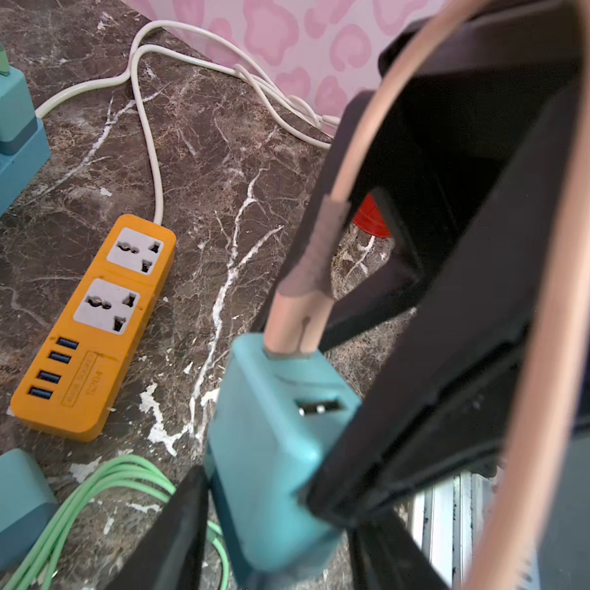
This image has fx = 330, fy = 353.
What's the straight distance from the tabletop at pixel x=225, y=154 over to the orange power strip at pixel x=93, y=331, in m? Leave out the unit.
0.262
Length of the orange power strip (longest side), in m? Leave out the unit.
0.160
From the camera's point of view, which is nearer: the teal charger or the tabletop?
teal charger
